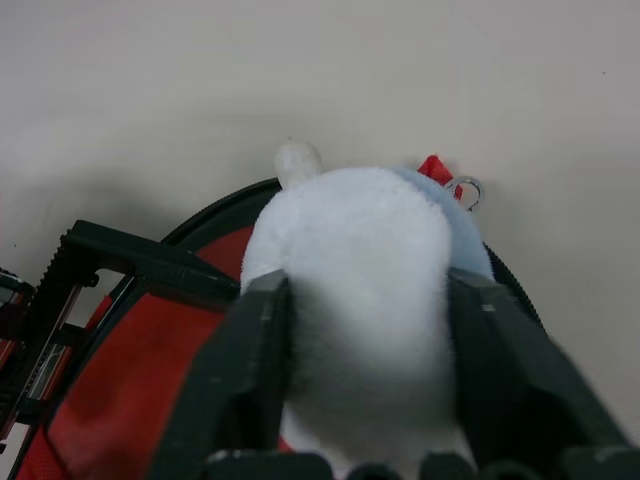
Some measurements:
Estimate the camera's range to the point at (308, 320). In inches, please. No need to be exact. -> 3 inches
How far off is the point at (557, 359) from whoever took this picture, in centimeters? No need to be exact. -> 6 centimeters
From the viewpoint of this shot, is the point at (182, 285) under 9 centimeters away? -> no
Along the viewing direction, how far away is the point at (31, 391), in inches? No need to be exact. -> 5 inches
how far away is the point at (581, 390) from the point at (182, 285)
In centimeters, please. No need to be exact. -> 12 centimeters
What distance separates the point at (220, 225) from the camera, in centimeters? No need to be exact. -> 17 centimeters
